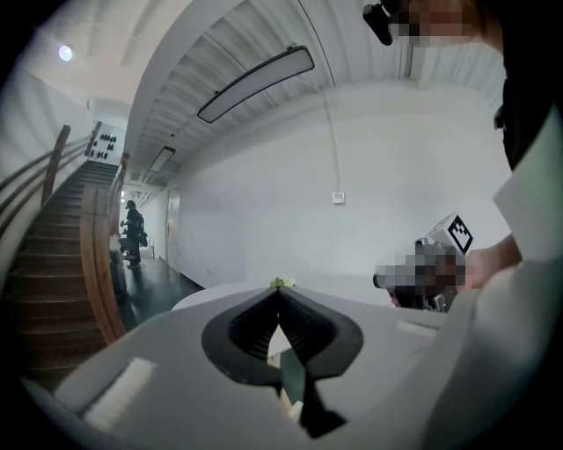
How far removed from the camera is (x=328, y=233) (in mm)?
1041

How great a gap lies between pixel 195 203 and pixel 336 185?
2.277m

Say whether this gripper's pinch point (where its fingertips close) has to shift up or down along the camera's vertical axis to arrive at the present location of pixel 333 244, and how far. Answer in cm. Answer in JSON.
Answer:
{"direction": "down", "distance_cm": 12.2}

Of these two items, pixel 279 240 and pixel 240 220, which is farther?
pixel 240 220

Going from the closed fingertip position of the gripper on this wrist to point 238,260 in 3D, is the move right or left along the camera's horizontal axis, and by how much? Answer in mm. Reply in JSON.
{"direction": "left", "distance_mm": 493}

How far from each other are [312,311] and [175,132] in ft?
9.170

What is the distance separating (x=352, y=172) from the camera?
3.149ft

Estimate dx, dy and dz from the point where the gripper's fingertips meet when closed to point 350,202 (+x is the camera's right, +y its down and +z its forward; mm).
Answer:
(555, -215, 854)

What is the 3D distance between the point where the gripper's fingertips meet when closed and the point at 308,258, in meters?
1.068

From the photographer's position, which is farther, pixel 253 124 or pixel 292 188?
pixel 253 124

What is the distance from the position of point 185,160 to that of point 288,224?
3034mm

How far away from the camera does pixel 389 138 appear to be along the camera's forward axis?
796 mm

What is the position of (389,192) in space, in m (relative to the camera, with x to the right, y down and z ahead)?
(0.828, -0.234, 0.816)

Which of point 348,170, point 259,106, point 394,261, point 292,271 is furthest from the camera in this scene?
point 259,106

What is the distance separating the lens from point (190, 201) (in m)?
2.279

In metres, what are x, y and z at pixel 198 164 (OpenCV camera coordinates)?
(-1.560, -1.134, 2.224)

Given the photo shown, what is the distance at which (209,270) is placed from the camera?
186.1 cm

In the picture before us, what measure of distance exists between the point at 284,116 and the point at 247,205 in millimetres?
1148

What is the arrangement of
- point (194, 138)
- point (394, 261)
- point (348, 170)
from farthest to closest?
1. point (194, 138)
2. point (348, 170)
3. point (394, 261)

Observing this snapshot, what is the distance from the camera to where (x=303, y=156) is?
1.182 m

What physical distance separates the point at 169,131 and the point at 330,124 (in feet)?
7.882

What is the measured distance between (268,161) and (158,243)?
402.0 centimetres

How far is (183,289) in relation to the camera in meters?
2.036

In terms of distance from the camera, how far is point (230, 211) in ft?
5.378

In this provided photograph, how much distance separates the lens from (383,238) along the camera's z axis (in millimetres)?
826

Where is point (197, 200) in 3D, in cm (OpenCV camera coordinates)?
(-144.3, -39.6, 212.6)

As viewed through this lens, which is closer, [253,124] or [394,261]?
[394,261]
